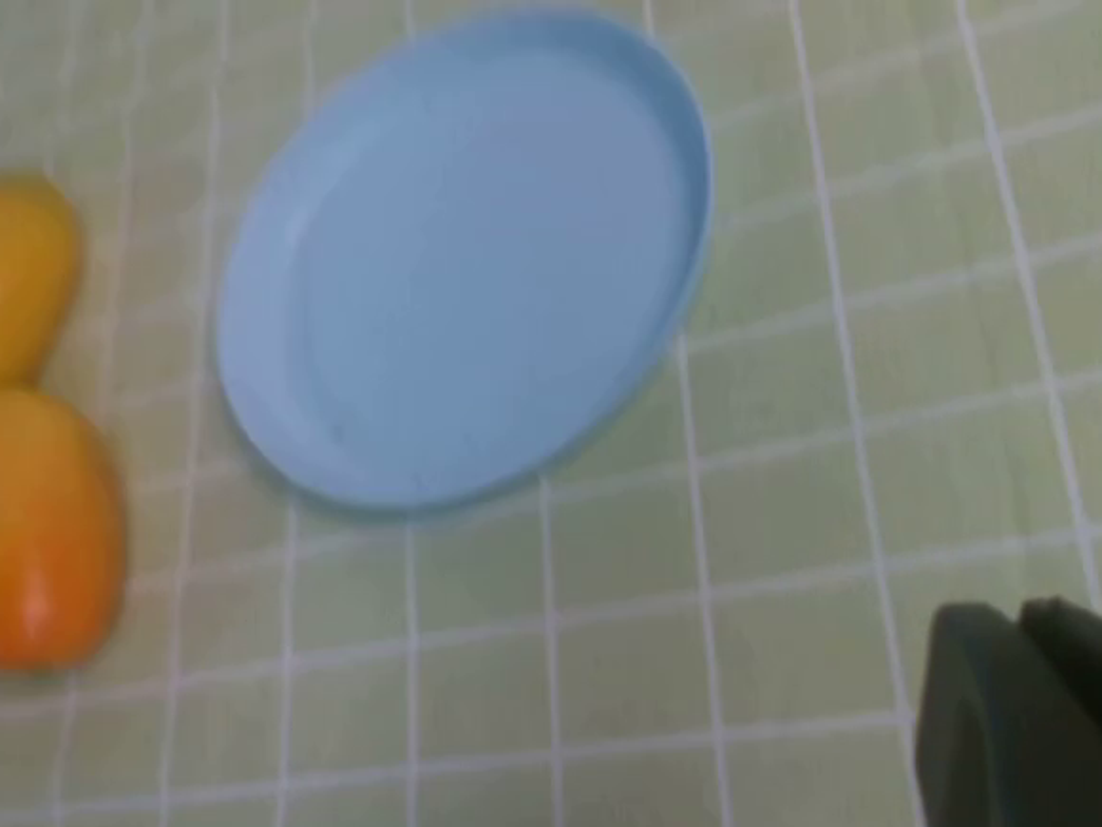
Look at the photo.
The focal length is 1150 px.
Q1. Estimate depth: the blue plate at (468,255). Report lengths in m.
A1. 0.414 m.

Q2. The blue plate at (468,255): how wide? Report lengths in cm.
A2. 19.5 cm.

